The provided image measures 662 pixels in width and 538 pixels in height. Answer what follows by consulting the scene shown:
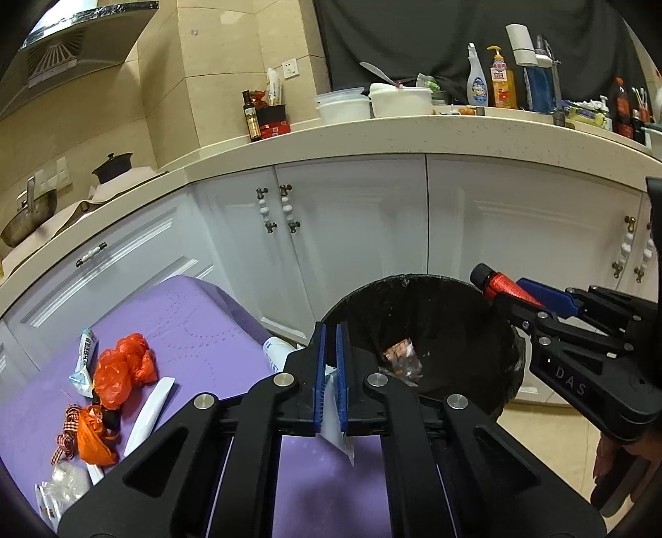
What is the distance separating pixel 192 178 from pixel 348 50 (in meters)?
0.822

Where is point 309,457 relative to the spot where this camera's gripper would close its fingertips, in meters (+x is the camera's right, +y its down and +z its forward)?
(-0.016, 0.090, 0.003)

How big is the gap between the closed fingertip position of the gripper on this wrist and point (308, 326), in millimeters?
728

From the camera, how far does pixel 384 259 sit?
1.761ft

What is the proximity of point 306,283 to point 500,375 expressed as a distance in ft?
1.808

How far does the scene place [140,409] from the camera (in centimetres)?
16.4

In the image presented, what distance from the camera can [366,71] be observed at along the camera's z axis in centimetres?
81.6

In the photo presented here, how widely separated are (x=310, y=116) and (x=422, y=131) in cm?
84.2

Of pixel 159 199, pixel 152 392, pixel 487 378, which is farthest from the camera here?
pixel 159 199

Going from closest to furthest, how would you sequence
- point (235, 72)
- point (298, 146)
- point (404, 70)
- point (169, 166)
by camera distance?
point (298, 146), point (404, 70), point (235, 72), point (169, 166)

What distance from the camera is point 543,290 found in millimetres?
138

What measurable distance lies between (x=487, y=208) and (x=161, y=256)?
884mm

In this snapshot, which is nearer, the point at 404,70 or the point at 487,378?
the point at 487,378

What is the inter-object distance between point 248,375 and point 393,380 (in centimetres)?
16.5

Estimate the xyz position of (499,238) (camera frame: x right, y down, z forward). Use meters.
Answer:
(0.290, -0.051, 0.378)

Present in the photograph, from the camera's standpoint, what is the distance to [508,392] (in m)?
0.197

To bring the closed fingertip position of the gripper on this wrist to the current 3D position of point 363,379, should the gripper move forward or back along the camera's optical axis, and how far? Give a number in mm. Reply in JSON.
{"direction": "back", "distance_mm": 51}

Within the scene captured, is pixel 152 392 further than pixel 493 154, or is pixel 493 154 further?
pixel 493 154

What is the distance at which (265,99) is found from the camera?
0.913 meters

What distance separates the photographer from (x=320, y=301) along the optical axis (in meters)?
0.728

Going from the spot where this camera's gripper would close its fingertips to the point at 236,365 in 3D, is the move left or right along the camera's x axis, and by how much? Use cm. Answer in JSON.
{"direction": "left", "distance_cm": 8.9}

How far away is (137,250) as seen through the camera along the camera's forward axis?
0.616 metres

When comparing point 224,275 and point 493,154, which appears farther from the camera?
point 224,275

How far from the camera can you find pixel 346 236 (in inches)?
21.85

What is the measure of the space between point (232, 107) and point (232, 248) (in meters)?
0.617

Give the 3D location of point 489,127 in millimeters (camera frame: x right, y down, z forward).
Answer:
(221, -199, 272)

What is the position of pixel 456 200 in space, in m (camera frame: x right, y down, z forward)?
(0.210, -0.115, 0.390)
